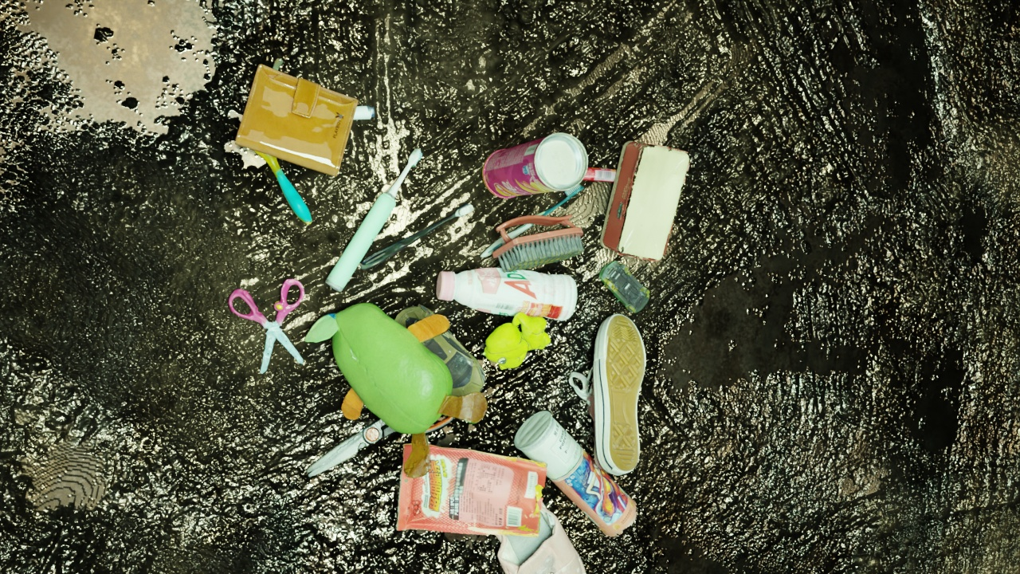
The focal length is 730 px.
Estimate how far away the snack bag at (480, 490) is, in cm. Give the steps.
Edges: (399, 486), (541, 495)
Physical size across the line of sight ≈ 20.2 cm
Apparent size = √((541 - 399)² + (495 - 486)²) = 142 px
Distance from the camera = focal length × physical size / apparent size = 730 × 20.2 / 142 = 103.8 cm
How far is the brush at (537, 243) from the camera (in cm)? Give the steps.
Edges: (492, 254), (582, 244)
Physical size across the line of sight ≈ 13.0 cm
Apparent size = √((582 - 492)² + (254 - 244)²) = 91 px
Distance from the camera = focal length × physical size / apparent size = 730 × 13.0 / 91 = 104.3 cm
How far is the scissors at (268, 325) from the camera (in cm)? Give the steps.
Edges: (297, 280), (297, 362)
Physical size across the line of sight ≈ 11.0 cm
Apparent size = 362 - 280 = 82 px
Distance from the camera = focal length × physical size / apparent size = 730 × 11.0 / 82 = 97.9 cm
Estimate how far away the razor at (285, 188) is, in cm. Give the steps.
Edges: (264, 153), (309, 222)
Physical size across the line of sight ≈ 10.7 cm
Apparent size = √((309 - 264)² + (222 - 153)²) = 82 px
Distance from the camera = focal length × physical size / apparent size = 730 × 10.7 / 82 = 95.3 cm
